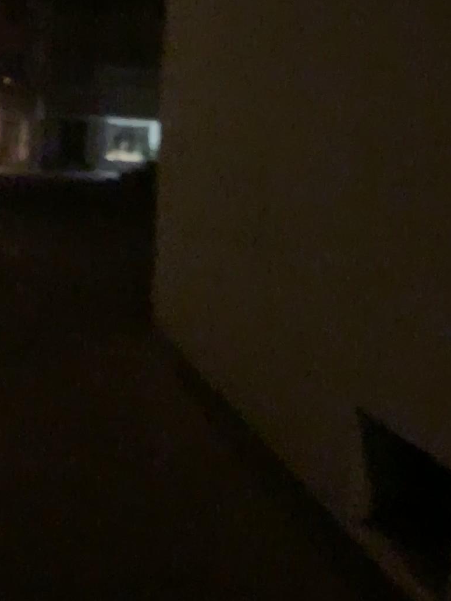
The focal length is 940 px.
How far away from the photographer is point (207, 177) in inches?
188

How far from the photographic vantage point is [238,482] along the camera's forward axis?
380 centimetres

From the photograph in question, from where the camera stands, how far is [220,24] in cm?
452

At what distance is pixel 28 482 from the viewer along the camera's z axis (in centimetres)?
372

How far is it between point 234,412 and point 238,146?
1220mm

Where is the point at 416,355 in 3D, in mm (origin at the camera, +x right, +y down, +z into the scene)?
(539, 155, 2656)

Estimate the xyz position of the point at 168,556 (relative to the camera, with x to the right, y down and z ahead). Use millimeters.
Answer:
(-190, 852, 3160)

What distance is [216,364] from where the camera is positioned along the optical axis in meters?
4.58

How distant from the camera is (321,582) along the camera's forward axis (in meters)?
3.02

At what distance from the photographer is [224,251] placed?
4.45 m

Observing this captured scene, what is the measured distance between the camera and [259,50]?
13.0ft

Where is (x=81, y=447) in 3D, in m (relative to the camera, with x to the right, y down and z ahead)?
(-0.62, 0.63, 4.10)

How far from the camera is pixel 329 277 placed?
128 inches
